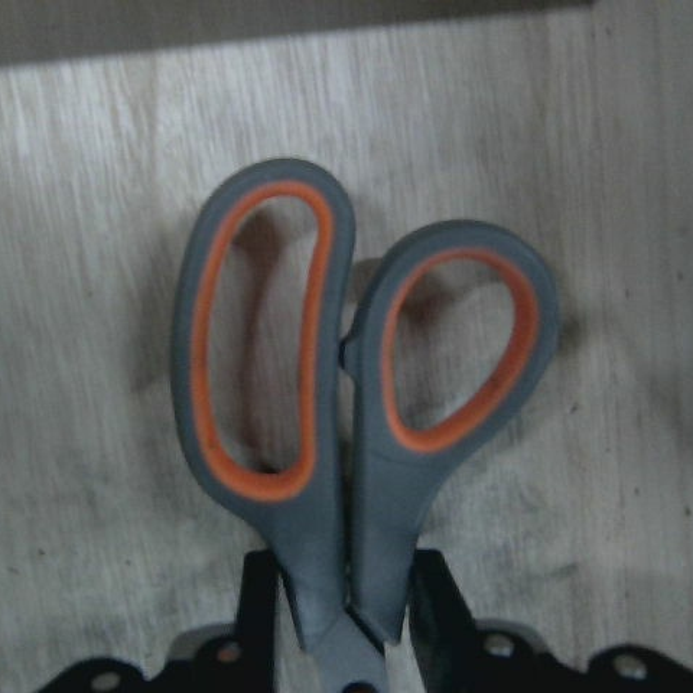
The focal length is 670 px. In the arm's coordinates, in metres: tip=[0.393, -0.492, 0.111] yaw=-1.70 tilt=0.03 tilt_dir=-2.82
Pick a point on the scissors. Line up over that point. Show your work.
Scissors: at (345, 569)
Where the gripper would land: (343, 590)
Error right in the image: about -0.001 m
Error up in the image: about 0.012 m
Image right, in the arm's axes = (cos(yaw), sin(yaw)) = (cos(-1.70), sin(-1.70)) = (-0.129, -0.992)
Image up, in the arm's axes = (-sin(yaw), cos(yaw)) = (0.992, -0.129)
Move = error right * image right + error up * image up = -0.001 * (-0.129, -0.992) + 0.012 * (0.992, -0.129) = (0.012, -0.001) m
New position = tip + move = (0.393, -0.492) + (0.012, -0.001) = (0.405, -0.493) m
Length of the move = sqrt(0.012^2 + (-0.001)^2) = 0.012 m
Lined up before moving (within 0.02 m)? 0.012 < 0.02, so yes
